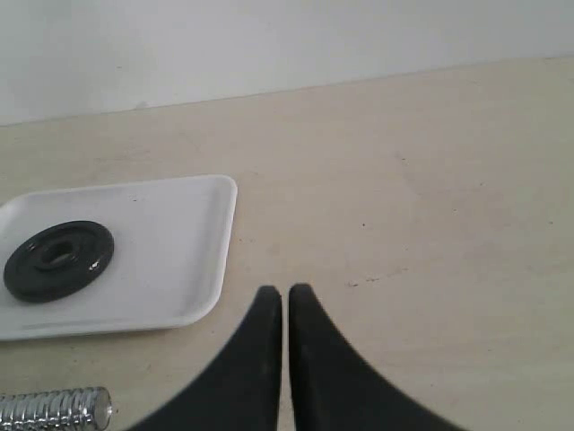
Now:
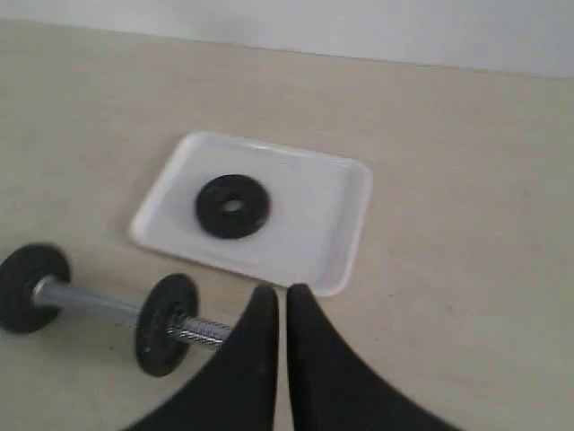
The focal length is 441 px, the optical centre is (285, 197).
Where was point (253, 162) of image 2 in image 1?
[92, 208]
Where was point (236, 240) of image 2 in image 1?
[69, 297]
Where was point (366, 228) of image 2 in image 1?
[242, 235]
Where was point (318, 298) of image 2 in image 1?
[191, 330]
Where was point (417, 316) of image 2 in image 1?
hidden
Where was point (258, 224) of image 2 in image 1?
[100, 270]
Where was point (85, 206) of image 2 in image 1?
out of view
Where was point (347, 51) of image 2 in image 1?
[192, 89]
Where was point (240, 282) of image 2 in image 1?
[77, 346]
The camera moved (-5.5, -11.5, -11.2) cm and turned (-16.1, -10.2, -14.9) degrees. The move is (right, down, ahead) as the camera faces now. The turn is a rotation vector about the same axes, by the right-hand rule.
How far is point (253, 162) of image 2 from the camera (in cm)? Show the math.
Same point in image 1: (92, 208)
Lens distortion: small
With the camera's turn undone = (92, 208) rotated by (16.1, 10.2, 14.9) degrees = (192, 45)
Parallax in y = 45 - 162 = -117 px
Pixels from centre = 45 - 197 = -152 px
Depth = (focal length * move down - pixels from centre * move ahead) / parallax = (441 * (-11.5) - (-152) * (-11.2)) / (-117) = (-5071.5 - 1702.4) / (-117) = -6773.9 / (-117) = 57.9 cm
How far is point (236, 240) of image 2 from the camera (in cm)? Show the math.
Same point in image 1: (69, 297)
Lens distortion: small
With the camera's turn undone = (69, 297) rotated by (16.1, 10.2, 14.9) degrees = (159, 125)
Parallax in y = 125 - 240 = -115 px
Pixels from centre = 125 - 197 = -72 px
Depth = (focal length * move down - pixels from centre * move ahead) / parallax = (441 * (-11.5) - (-72) * (-11.2)) / (-115) = (-5071.5 - 806.4) / (-115) = -5877.9 / (-115) = 51.1 cm
